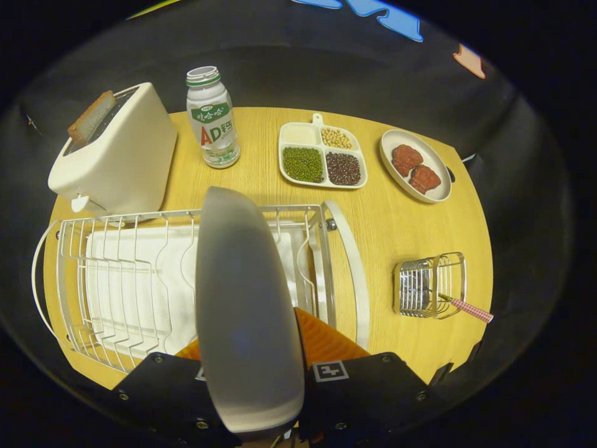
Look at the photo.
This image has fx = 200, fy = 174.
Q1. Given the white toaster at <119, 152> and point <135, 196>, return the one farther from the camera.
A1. point <135, 196>

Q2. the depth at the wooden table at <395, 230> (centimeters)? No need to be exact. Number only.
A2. 34

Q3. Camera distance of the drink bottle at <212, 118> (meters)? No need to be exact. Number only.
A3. 0.20

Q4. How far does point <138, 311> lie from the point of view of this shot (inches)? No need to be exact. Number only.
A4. 8

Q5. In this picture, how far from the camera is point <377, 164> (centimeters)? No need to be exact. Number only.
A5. 38

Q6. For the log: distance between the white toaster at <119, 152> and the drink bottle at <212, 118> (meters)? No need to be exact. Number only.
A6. 0.12

